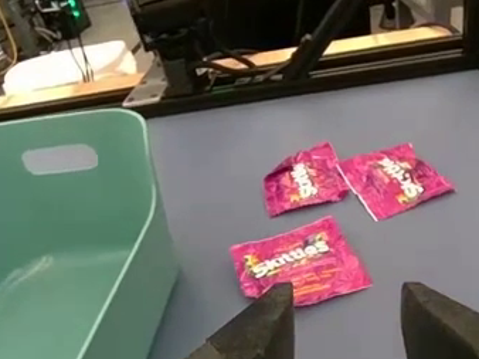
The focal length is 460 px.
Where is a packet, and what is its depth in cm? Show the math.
Pixel: (306, 257)
Opposite edges: (241, 284), (351, 251)
Size in pixels = √((351 − 241)² + (284 − 251)²) = 115 px
Actual size ≈ 8.2 cm
Depth = focal length × actual size / size in pixels = 460 × 8.2 / 115 = 32.8 cm
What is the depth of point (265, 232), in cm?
37.3
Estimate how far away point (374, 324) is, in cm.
28.5
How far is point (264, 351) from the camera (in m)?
0.07
